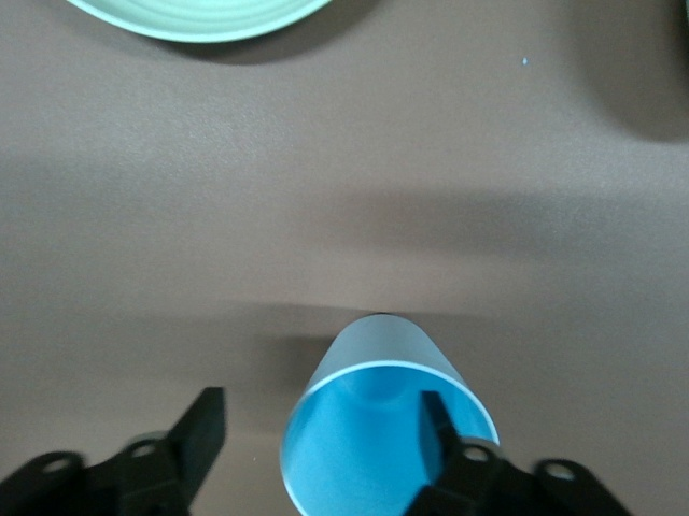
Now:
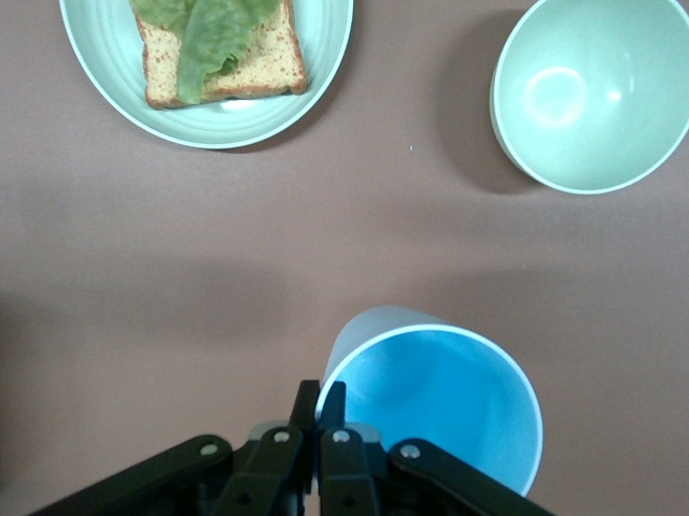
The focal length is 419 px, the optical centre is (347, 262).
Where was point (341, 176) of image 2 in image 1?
[406, 106]
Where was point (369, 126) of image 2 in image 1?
[457, 20]
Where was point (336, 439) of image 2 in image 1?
on the gripper
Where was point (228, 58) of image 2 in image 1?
out of view
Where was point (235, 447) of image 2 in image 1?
on the gripper
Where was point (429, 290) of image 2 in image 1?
[534, 297]
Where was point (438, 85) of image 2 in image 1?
out of view
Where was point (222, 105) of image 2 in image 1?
out of view
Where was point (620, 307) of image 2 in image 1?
out of view
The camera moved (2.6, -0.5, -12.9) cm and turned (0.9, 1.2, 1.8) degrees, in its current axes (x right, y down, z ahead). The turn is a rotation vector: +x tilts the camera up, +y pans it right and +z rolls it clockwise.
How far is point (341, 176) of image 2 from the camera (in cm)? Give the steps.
In image 1: (406, 106)
Lens distortion: small
With the camera's turn undone = (406, 106) rotated by (-0.9, -1.2, -1.8) degrees = (392, 112)
Parallax in y = 112 - 176 = -64 px
Pixels from centre = 112 - 262 = -150 px
Depth = (focal length * move down - pixels from centre * move ahead) / parallax = (419 * (-0.5) - (-150) * (-12.9)) / (-64) = (-209.5 - 1935) / (-64) = -2144.5 / (-64) = 33.5 cm
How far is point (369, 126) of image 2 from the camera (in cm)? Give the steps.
In image 1: (457, 20)
Lens distortion: small
With the camera's turn undone = (457, 20) rotated by (-0.9, -1.2, -1.8) degrees = (439, 27)
Parallax in y = 27 - 126 = -99 px
Pixels from centre = 27 - 262 = -235 px
Depth = (focal length * move down - pixels from centre * move ahead) / parallax = (419 * (-0.5) - (-235) * (-12.9)) / (-99) = (-209.5 - 3031.5) / (-99) = -3241 / (-99) = 32.7 cm
